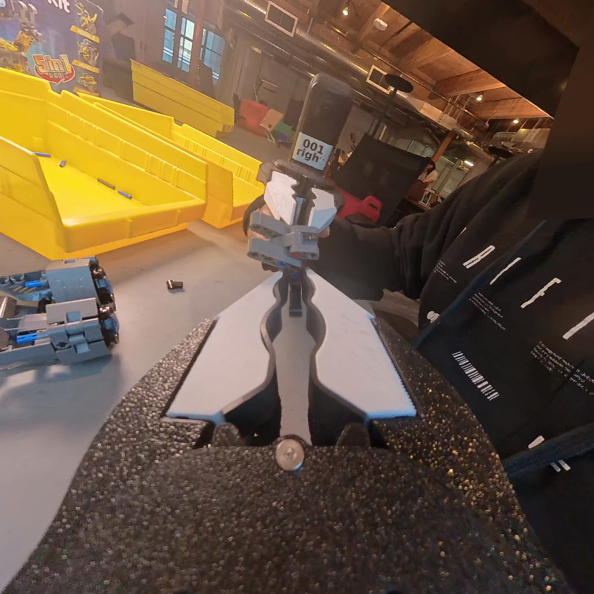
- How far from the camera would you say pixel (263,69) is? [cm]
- It's 453.6 centimetres away.
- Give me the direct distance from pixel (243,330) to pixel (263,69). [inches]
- About 240.8 inches, straight-line.
